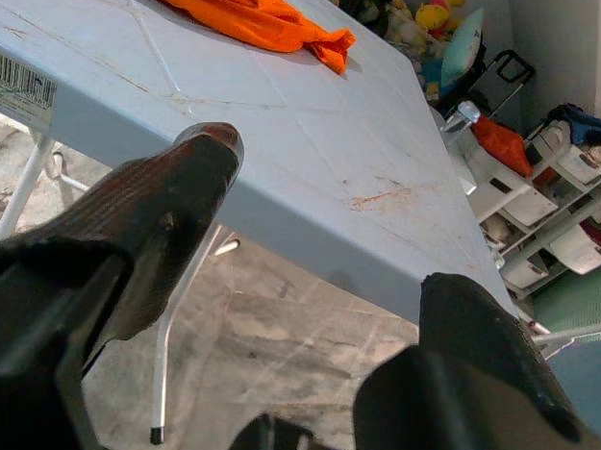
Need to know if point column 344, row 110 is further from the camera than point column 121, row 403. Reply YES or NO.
NO
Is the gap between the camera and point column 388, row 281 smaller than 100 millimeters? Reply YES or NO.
NO
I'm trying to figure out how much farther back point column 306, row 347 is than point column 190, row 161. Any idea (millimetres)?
That's about 890 millimeters.
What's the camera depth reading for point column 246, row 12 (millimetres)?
The camera is 382 millimeters from point column 246, row 12.
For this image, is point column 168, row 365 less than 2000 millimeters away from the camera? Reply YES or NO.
YES
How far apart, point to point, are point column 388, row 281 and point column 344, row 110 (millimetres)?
Straight line: 228 millimeters.
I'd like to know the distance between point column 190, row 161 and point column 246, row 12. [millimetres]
Best guess: 366 millimeters.
